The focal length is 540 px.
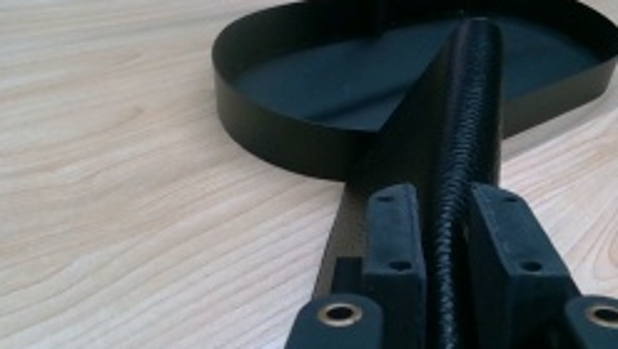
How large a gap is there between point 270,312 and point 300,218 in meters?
0.05

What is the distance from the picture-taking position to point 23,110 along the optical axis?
30.5 cm

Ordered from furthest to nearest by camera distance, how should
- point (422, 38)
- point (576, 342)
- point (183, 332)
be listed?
point (422, 38)
point (183, 332)
point (576, 342)

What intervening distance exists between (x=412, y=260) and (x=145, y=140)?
9.13 inches

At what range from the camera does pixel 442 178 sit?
0.13 m

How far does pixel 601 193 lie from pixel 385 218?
22.1 cm

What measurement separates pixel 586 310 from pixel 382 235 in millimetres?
33

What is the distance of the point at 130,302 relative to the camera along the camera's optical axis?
0.676 feet

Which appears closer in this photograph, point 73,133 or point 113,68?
point 73,133

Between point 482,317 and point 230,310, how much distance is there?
0.436 ft

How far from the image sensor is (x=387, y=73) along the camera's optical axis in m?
0.36

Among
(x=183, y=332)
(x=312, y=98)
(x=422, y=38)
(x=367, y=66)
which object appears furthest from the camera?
(x=422, y=38)

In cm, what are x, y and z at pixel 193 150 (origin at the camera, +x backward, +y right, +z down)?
(-28.3, -5.6, -1.2)

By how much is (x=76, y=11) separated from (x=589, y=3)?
447 mm

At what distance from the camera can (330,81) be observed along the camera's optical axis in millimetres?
344

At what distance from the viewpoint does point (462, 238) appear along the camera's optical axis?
0.11 meters

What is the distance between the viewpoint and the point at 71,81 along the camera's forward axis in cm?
33.2

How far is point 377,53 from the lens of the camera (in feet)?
1.24

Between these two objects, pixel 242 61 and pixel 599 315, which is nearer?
pixel 599 315

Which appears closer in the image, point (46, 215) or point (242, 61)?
point (46, 215)

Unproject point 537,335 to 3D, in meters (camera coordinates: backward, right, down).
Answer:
(-0.072, 0.032, 0.023)

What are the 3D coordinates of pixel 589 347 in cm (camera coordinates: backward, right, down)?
(-6.0, 3.4, 2.1)

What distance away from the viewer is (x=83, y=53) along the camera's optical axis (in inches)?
14.13
